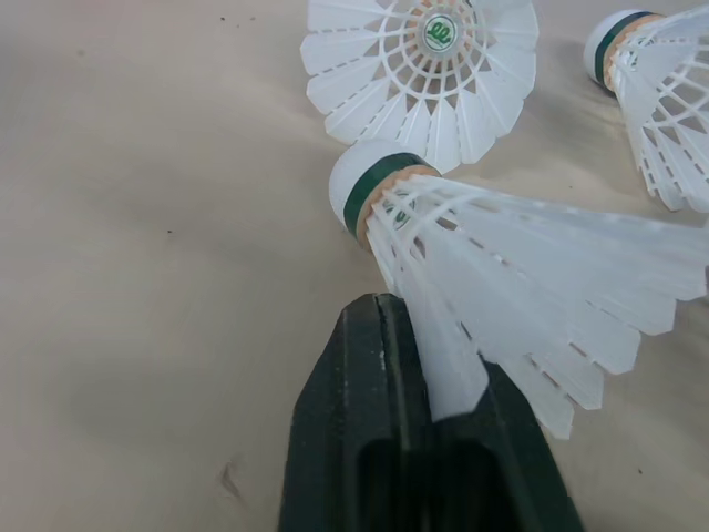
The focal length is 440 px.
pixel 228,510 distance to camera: 8 cm
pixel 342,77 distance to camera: 14 cm
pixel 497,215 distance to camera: 8 cm
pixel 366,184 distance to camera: 11 cm
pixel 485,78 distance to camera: 14 cm
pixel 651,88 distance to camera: 16 cm
